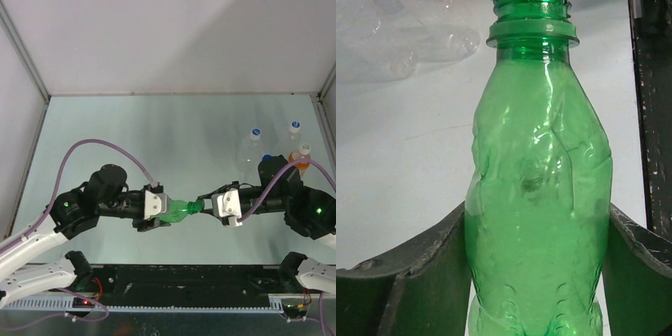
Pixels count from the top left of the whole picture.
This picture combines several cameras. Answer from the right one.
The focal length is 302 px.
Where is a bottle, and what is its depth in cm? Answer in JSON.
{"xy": [537, 196], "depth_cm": 9.2}
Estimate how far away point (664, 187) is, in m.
0.346
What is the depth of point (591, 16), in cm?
42.2
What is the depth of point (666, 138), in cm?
35.9
